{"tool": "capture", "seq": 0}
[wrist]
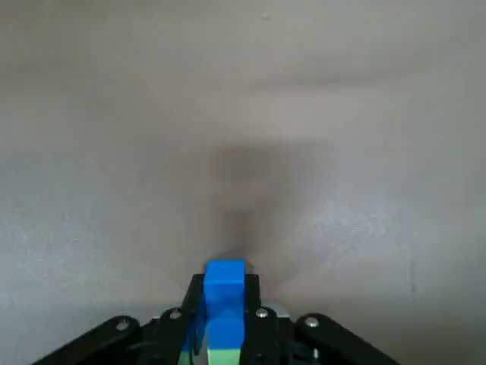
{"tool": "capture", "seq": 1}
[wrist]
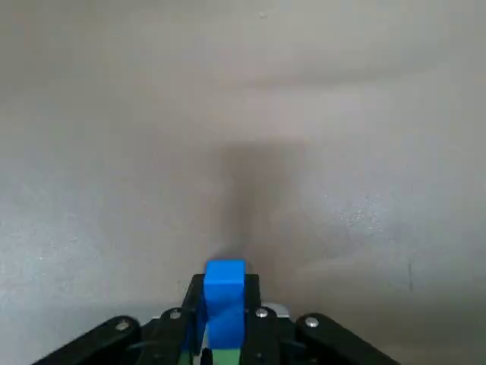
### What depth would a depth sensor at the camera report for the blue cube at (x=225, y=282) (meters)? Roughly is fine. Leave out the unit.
0.13

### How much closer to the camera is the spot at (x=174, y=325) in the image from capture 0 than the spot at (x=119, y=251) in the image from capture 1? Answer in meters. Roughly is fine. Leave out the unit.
0.05

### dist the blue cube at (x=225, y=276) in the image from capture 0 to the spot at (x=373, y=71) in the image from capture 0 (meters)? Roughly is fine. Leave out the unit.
0.12

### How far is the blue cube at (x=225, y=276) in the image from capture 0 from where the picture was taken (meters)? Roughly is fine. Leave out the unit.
0.14

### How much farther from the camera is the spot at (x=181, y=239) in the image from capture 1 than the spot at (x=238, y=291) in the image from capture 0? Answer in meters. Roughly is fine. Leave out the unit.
0.02

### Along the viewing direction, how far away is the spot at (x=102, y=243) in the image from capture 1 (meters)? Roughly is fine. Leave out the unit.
0.16

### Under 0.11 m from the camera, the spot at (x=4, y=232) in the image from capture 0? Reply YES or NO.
NO

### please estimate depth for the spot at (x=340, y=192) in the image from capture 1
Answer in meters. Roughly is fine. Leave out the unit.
0.15

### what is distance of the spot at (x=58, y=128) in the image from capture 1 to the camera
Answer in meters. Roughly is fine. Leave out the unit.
0.14

